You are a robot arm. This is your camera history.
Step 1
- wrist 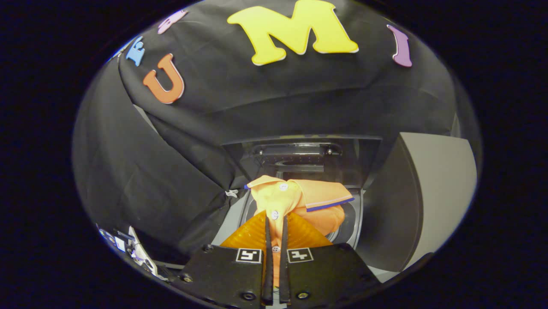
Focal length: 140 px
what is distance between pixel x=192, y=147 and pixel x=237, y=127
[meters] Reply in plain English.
Straight line: 0.414 m.
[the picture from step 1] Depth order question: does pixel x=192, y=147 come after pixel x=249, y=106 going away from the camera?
yes
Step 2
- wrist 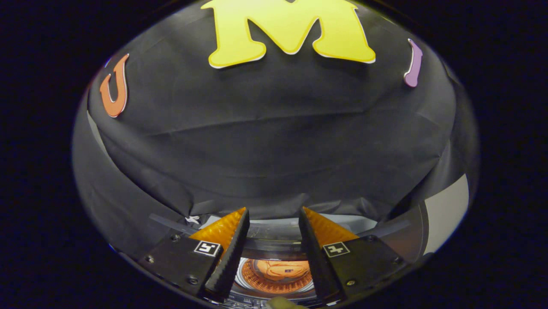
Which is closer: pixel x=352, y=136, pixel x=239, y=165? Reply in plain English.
The nearer one is pixel x=352, y=136.
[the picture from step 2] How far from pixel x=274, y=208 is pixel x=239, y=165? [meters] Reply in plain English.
Estimated: 0.497 m.
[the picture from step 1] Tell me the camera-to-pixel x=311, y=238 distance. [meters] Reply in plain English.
It's roughly 0.082 m from the lens.
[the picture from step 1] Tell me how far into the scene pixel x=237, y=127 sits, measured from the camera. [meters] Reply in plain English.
Maybe 0.676 m.
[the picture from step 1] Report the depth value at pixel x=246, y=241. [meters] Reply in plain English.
0.078 m.
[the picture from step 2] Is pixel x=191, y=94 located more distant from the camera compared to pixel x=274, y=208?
no
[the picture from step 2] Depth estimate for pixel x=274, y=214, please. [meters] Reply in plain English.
0.845 m, roughly.
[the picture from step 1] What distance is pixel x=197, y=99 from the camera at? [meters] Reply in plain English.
Pixel x=197, y=99 sits about 0.518 m away.
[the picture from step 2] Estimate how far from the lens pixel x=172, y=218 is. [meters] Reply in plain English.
0.714 m from the camera.
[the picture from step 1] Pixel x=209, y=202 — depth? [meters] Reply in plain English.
It's 1.052 m away.
